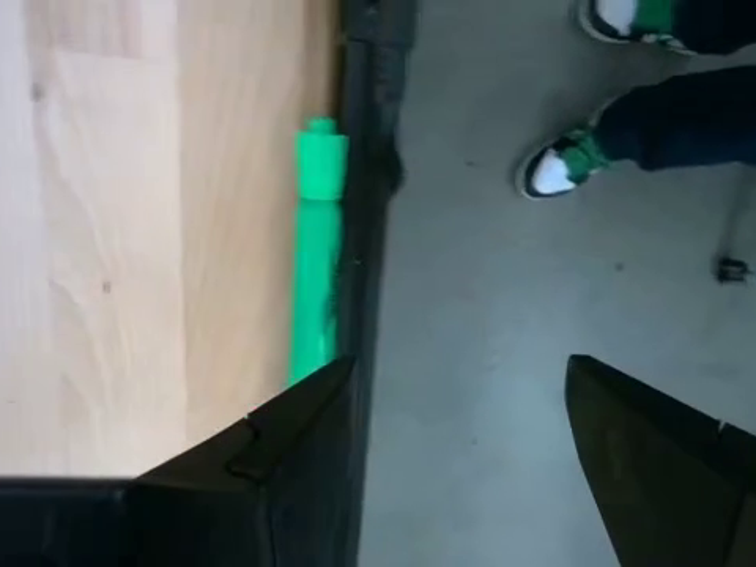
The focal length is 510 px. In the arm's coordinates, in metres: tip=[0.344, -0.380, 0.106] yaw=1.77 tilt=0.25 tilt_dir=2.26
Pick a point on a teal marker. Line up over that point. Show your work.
Teal marker: at (320, 142)
Going straight down, the gripper lands at: (372, 282)
Gap right in the picture ≈ -0.019 m
Gap up in the picture ≈ 0.052 m
Picture right, in the arm's axes = (cos(yaw), sin(yaw)) = (cos(1.77), sin(1.77)) = (-0.198, 0.980)
Picture up, in the arm's axes = (-sin(yaw), cos(yaw)) = (-0.980, -0.198)
Move = gap right × picture right + gap up × picture up = -0.019 × (-0.198, 0.980) + 0.052 × (-0.980, -0.198) = (-0.047, -0.029) m
Goal = tip + move = (0.344, -0.380) + (-0.047, -0.029) = (0.297, -0.409) m
Length of the move = √((-0.047)² + (-0.029)²) = 0.055 m
Lined up before the move (within 0.02 m)? 0.055 ≥ 0.02, so no
